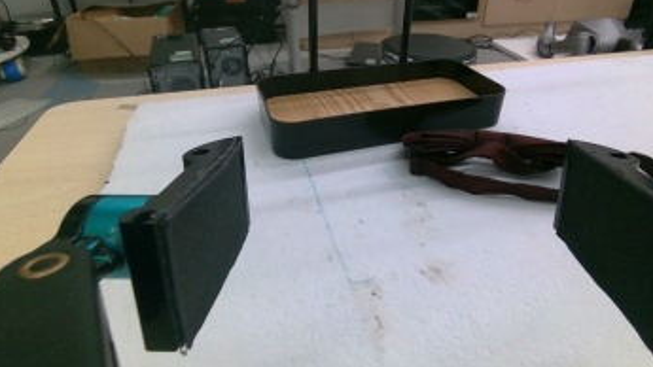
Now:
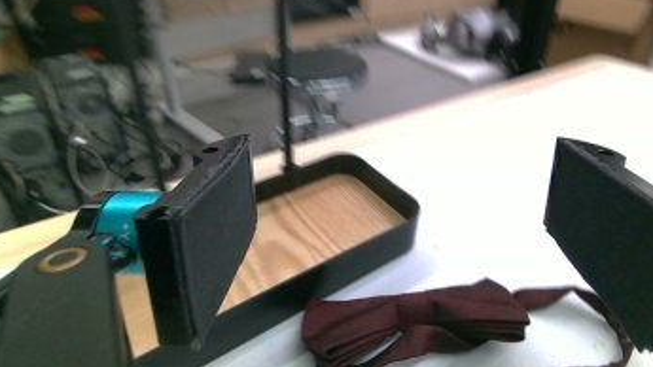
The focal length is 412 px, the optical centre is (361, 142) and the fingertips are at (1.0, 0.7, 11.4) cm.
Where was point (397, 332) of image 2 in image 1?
[474, 144]
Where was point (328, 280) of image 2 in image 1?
[425, 126]
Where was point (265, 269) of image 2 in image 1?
[371, 106]
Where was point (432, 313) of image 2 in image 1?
[503, 140]
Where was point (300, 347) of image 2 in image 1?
[400, 156]
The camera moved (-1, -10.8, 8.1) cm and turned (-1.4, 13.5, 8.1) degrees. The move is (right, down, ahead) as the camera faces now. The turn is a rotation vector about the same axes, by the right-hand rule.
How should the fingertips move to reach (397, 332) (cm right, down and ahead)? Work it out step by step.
Match in image 1: (474, 144)
Lens distortion: small
With the camera's turn undone = (474, 144) rotated by (1.4, -13.5, -8.1) degrees = (373, 125)
Shift in y = 125 - 332 = -207 px
Pixels from centre = 125 - 142 = -17 px
Depth = (focal length × move down - pixels from centre × move ahead) / shift = (412 × (-10.8) - (-17) × 8.1) / (-207) = (-4449.6 - (-137.7)) / (-207) = -4311.9 / (-207) = 20.8 cm
Right of the camera = (x - centre x) × depth / focal length = (397 - 361) × 20.8 / 412 = 1.8 cm
Down from the camera = (y - centre y) × depth / focal length = (332 - 142) × 20.8 / 412 = 9.6 cm
Offset = (right, down, depth) - fingertips = (1.8, 9.6, 20.8) - (1.0, 0.7, 11.4) = (0.8, 8.9, 9.4) cm
Would the fingertips close on that exact spot? no
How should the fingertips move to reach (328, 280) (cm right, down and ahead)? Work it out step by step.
Match in image 1: (425, 126)
Lens distortion: small
With the camera's turn undone = (425, 126) rotated by (1.4, -13.5, -8.1) degrees = (324, 114)
Shift in y = 114 - 280 = -166 px
Pixels from centre = 114 - 142 = -28 px
Depth = (focal length × move down - pixels from centre × move ahead) / shift = (412 × (-10.8) - (-28) × 8.1) / (-166) = (-4449.6 - (-226.8)) / (-166) = -4222.8 / (-166) = 25.4 cm
Right of the camera = (x - centre x) × depth / focal length = (328 - 361) × 25.4 / 412 = -2.0 cm
Down from the camera = (y - centre y) × depth / focal length = (280 - 142) × 25.4 / 412 = 8.5 cm
Offset = (right, down, depth) - fingertips = (-2.0, 8.5, 25.4) - (1.0, 0.7, 11.4) = (-3.0, 7.8, 14.0) cm
Would the fingertips close on that exact spot? no
